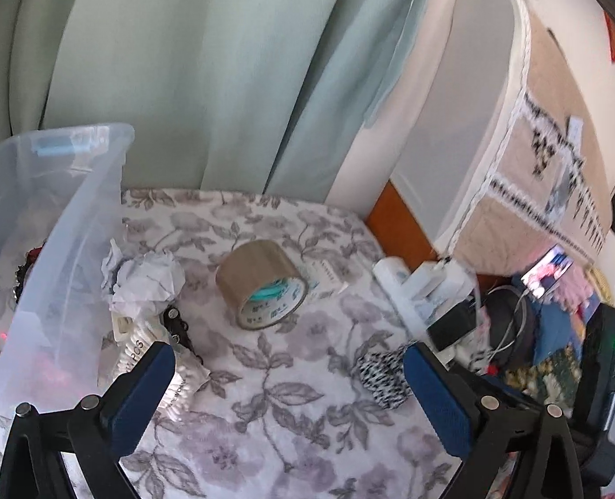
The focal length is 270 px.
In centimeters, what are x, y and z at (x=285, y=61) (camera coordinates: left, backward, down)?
(2.3, -28.8, -24.2)

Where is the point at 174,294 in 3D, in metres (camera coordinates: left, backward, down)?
(0.121, -0.225, 0.040)

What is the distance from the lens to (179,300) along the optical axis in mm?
280

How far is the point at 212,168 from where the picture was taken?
393mm

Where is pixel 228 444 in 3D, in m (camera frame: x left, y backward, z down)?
(0.067, -0.185, 0.170)

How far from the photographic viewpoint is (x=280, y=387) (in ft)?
0.802

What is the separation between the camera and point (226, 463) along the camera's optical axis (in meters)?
0.171

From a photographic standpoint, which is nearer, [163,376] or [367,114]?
[163,376]

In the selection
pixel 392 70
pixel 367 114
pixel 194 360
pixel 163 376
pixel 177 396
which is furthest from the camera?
pixel 367 114

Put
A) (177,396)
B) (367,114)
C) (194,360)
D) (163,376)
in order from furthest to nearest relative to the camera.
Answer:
(367,114), (194,360), (177,396), (163,376)

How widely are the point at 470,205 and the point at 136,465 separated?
490 millimetres

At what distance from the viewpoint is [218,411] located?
0.675 feet

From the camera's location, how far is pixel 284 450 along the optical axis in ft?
0.644

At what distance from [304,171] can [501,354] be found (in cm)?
53.2

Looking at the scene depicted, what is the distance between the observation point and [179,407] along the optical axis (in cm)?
18.0

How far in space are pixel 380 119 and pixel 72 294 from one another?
0.501 m

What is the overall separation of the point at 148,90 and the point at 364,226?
1.448ft

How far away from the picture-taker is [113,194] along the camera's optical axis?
215 millimetres

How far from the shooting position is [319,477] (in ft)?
0.601

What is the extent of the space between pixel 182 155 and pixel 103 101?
15.8 cm

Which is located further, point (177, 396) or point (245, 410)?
point (245, 410)

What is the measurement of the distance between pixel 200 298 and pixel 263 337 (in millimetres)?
86

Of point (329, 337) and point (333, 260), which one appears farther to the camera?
point (333, 260)
